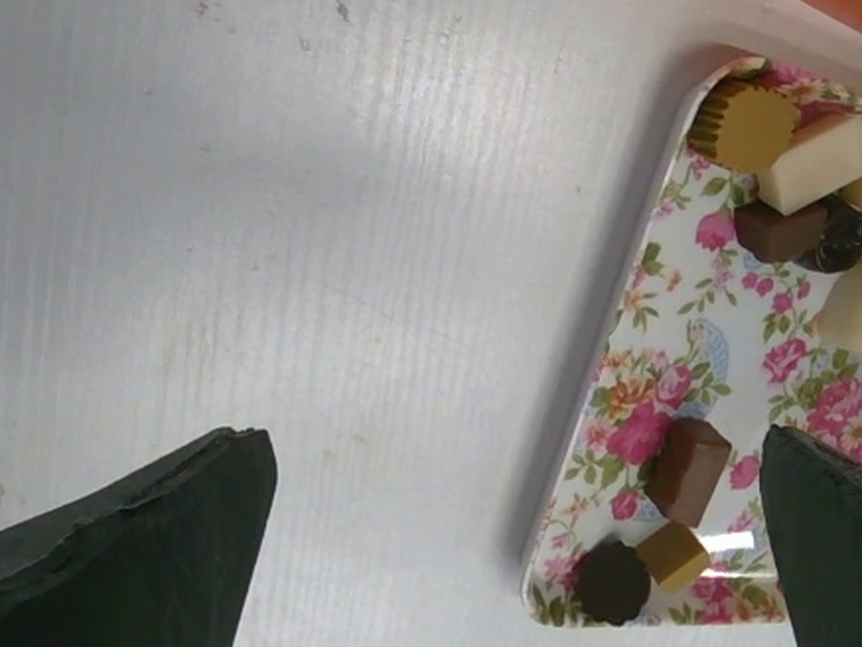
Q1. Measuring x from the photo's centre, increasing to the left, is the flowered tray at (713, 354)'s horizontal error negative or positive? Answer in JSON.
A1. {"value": "negative"}

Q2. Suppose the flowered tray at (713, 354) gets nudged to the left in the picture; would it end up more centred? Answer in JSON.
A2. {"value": "yes"}

